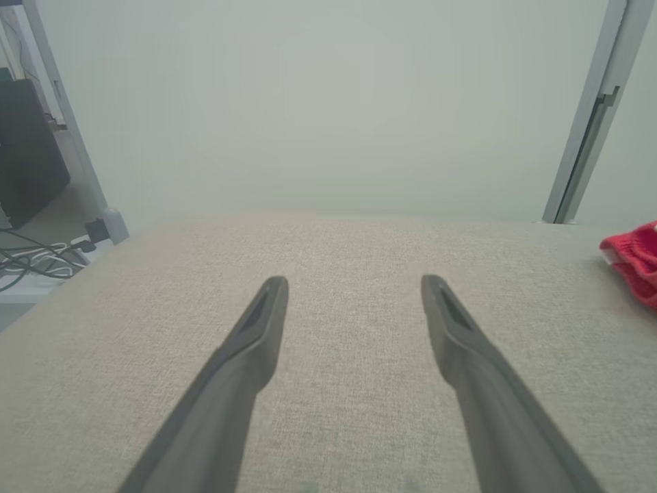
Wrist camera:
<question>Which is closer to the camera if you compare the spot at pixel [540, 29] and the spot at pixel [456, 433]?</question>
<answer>The spot at pixel [456, 433]</answer>
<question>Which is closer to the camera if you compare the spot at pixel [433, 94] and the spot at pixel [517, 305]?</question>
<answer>The spot at pixel [517, 305]</answer>
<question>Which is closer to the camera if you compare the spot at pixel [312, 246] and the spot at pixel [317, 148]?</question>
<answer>The spot at pixel [312, 246]</answer>
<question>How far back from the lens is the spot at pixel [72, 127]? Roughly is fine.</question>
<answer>687 mm</answer>
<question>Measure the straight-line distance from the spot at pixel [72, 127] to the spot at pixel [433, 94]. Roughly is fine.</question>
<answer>684 mm</answer>
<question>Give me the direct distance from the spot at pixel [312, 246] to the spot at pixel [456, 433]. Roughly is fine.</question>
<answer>228 mm</answer>
